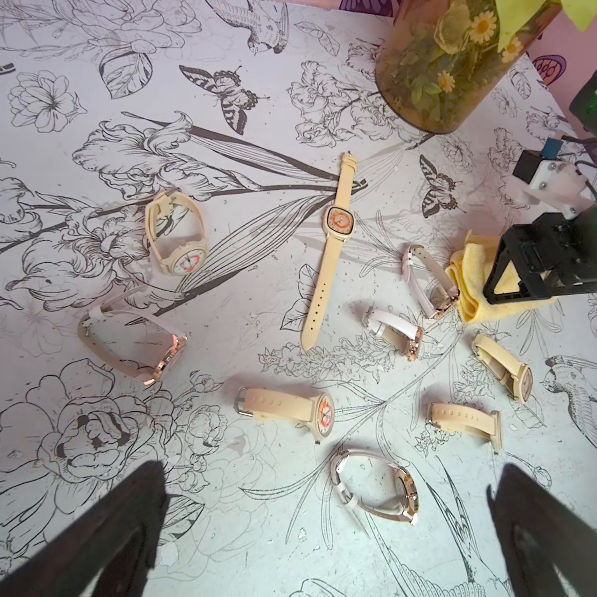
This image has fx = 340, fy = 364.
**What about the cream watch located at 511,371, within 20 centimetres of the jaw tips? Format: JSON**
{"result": false}

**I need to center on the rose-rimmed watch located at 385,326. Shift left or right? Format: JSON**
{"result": "right"}

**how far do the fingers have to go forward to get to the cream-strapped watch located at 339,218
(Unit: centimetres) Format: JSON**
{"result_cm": 28}

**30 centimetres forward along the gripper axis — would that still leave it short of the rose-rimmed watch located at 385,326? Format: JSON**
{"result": false}

